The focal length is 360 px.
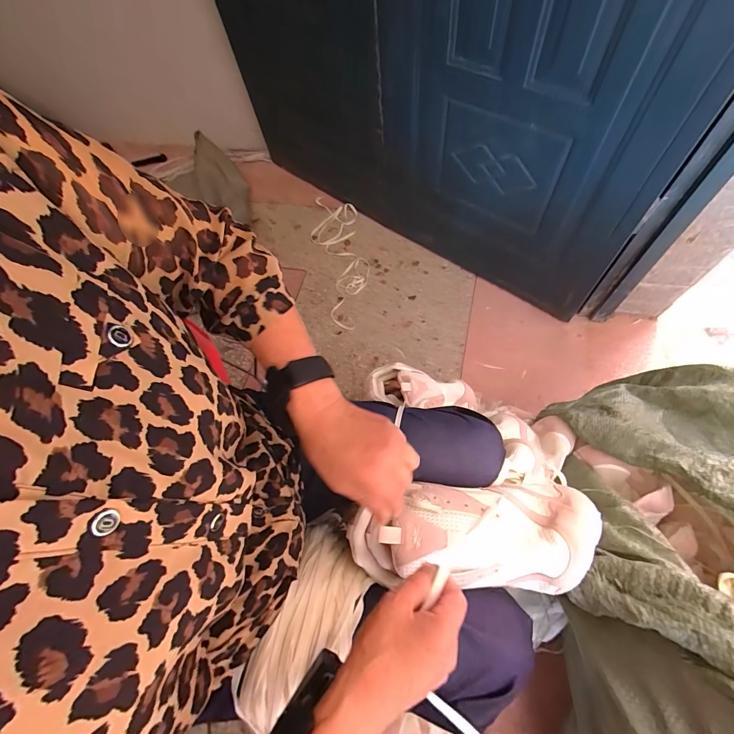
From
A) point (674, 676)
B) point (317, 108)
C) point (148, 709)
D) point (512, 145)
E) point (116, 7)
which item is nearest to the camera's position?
point (148, 709)

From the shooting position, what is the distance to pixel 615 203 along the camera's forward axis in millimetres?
706

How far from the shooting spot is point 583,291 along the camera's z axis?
0.87 meters

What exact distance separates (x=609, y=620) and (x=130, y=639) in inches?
20.56

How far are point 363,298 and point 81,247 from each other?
949mm

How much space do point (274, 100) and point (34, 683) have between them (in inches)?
56.45

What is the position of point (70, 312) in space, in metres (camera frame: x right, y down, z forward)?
(-0.143, -0.027, 0.173)

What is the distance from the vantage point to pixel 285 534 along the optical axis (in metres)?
0.34

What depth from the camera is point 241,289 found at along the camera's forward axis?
0.31 meters

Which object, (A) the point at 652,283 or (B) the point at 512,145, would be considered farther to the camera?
(A) the point at 652,283

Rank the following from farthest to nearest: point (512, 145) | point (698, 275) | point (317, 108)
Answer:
point (317, 108) → point (698, 275) → point (512, 145)

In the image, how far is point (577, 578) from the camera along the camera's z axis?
0.35m

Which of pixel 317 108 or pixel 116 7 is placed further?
pixel 116 7

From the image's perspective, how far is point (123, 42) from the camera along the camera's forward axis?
1.24 m

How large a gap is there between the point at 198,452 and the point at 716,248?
1.05 metres

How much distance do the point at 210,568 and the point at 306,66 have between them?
1227 millimetres

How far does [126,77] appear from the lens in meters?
1.33

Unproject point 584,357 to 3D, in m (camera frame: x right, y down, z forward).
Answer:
(0.583, -0.025, 0.959)

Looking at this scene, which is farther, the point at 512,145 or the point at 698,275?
the point at 698,275

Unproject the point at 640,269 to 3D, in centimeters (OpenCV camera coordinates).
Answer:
(62.7, -22.3, 82.1)

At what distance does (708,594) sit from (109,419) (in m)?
0.57

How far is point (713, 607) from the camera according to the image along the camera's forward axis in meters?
0.37

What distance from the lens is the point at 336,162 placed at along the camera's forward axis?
1.14 meters
